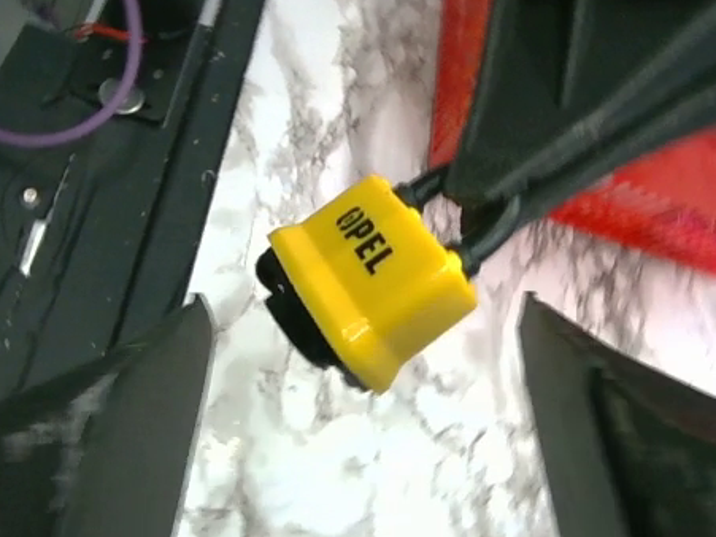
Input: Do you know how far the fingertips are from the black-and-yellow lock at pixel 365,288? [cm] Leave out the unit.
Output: 1.2
